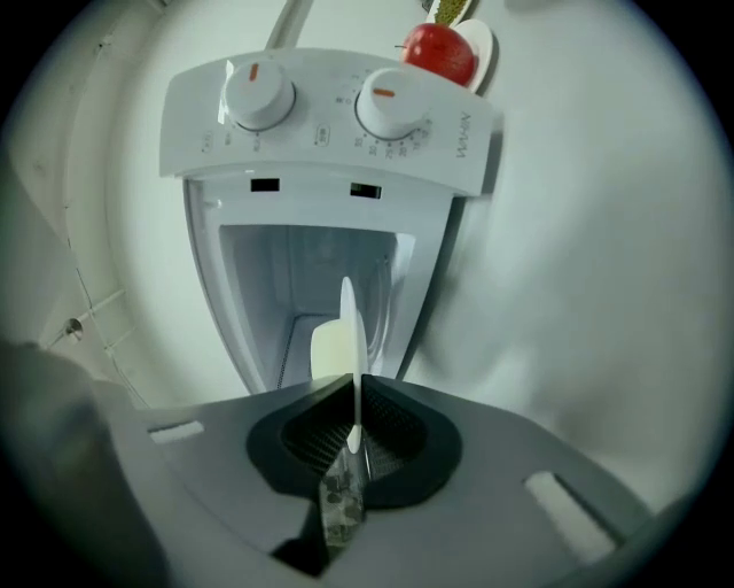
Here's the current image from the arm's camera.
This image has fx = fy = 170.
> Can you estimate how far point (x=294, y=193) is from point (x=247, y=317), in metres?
0.15 metres.
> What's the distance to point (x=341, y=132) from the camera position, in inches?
3 inches.
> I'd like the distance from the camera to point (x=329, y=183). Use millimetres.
119 millimetres.
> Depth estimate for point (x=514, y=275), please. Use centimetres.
10 centimetres.
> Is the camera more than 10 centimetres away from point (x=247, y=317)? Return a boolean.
True
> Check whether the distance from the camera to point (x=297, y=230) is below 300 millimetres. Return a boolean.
False
